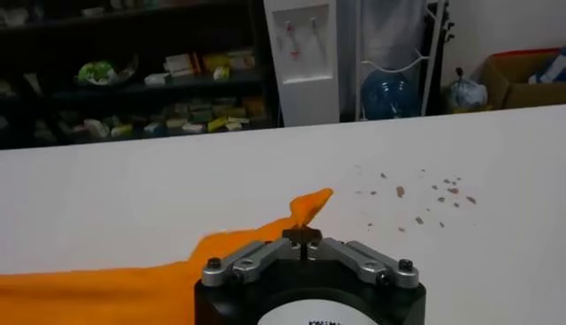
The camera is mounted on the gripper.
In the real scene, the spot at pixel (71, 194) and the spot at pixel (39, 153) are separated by 19 centimeters, point to point.
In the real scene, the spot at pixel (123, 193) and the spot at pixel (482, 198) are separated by 44 centimeters, point to point.
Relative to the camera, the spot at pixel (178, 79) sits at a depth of 163 centimeters.
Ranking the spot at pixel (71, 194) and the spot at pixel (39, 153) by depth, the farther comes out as the spot at pixel (39, 153).
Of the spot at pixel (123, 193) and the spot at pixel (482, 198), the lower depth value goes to the spot at pixel (482, 198).
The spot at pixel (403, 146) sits 39 centimeters from the camera.
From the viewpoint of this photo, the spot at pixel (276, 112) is 168 centimeters away.
